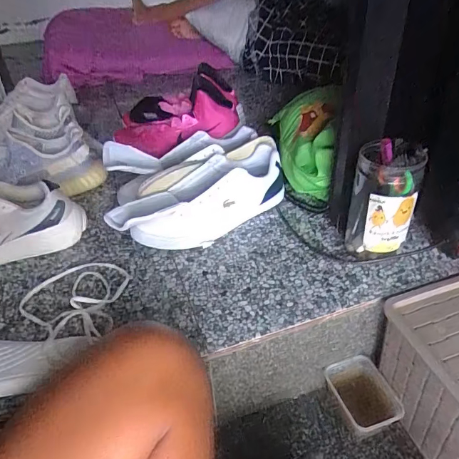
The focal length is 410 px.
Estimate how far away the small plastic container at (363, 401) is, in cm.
61.0
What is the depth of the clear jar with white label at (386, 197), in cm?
59.5
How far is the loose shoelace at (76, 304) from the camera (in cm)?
58.2
